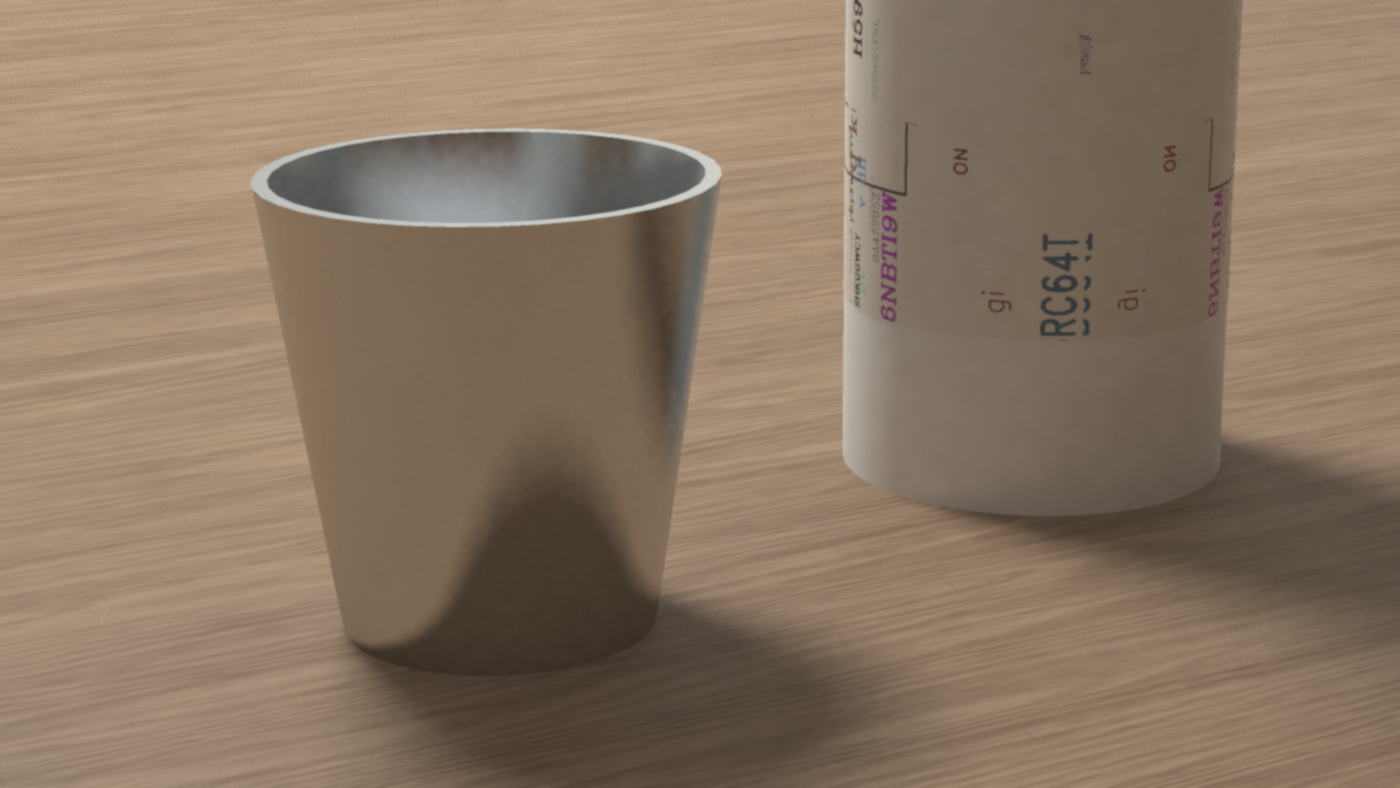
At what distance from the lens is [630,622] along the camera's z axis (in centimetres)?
54.1

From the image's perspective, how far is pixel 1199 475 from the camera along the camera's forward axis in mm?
633

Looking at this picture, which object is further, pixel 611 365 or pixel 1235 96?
pixel 1235 96

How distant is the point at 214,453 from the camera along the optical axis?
26.17 inches

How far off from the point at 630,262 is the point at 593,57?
70.3 centimetres

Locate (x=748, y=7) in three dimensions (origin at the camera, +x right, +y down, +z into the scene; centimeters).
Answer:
(2.3, -18.4, 132.9)

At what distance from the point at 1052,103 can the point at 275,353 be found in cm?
25.1

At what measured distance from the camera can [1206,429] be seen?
24.88 inches

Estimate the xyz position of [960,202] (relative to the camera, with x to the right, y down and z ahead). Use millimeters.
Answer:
(56, -41, 602)

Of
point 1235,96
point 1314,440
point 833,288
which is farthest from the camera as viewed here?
point 833,288

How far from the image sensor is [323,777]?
486mm

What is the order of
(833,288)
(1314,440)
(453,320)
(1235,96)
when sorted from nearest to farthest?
(453,320) → (1235,96) → (1314,440) → (833,288)

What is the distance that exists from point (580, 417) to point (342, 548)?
0.057 metres

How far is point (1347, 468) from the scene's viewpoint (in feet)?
2.125

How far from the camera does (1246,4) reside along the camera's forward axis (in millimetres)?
1328

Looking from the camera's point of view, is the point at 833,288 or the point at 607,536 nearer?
the point at 607,536

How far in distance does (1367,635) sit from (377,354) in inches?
7.90

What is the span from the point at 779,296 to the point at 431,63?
1.379 feet

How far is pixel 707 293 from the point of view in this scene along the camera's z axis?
808 millimetres

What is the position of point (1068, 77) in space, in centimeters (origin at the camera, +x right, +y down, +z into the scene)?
(7.8, -6.7, 58.9)

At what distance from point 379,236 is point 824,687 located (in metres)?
0.119

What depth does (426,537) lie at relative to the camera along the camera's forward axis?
0.519 metres
